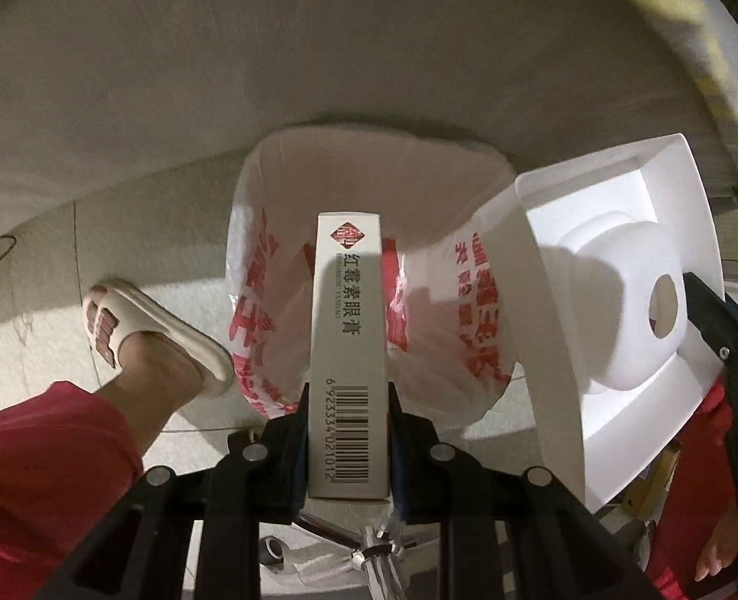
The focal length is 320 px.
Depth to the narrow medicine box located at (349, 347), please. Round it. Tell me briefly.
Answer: Around 10 centimeters.
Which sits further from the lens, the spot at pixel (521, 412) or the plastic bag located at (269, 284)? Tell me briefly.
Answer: I'd go with the spot at pixel (521, 412).
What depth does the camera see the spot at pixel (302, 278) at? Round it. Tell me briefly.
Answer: Somewhere near 37 centimeters.
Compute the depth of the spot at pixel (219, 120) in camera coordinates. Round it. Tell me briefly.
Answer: I'd estimate 15 centimeters.
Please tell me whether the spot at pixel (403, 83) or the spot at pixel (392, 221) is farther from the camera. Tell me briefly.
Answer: I'd go with the spot at pixel (392, 221).
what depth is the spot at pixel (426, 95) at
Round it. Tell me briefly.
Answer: Approximately 15 centimeters.
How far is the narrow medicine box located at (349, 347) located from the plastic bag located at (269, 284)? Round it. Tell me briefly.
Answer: Looks like 18 centimeters.
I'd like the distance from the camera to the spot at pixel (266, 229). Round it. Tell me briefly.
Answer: About 24 centimeters from the camera.
